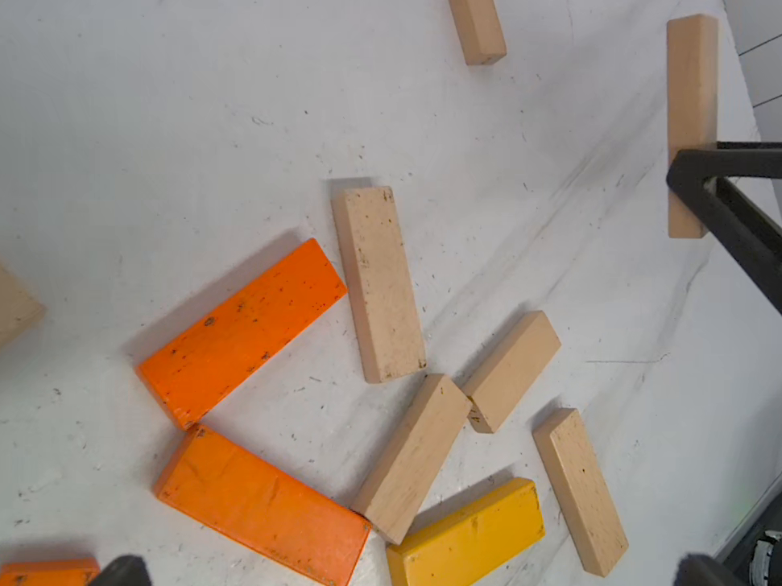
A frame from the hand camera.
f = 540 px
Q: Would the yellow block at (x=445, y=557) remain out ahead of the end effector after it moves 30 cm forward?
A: No
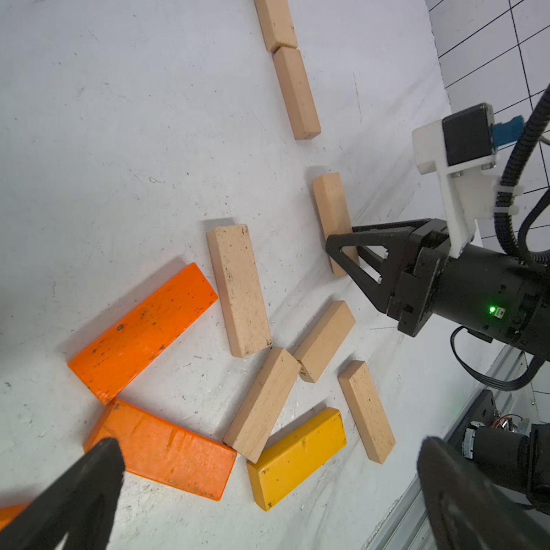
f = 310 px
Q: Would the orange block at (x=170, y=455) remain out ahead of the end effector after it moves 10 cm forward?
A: No
